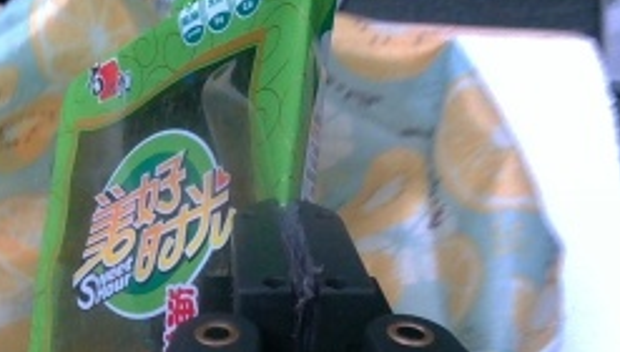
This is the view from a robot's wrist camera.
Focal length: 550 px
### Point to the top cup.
I can't tell, because I don't see any top cup.

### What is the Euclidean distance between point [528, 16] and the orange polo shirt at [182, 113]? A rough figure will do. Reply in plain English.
This photo doesn't show any orange polo shirt.

